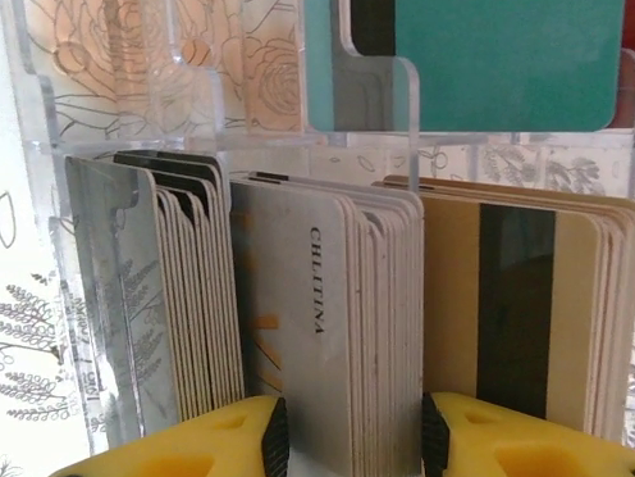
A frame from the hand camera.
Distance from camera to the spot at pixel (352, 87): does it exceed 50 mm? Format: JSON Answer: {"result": true}
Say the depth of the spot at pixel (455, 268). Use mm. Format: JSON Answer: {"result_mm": 83}
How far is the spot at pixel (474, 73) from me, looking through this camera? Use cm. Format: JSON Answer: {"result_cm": 7.8}
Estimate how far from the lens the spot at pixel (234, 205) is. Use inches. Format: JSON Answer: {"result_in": 3.7}
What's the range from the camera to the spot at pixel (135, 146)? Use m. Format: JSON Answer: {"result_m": 0.130}
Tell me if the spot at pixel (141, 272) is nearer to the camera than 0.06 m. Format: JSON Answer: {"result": false}
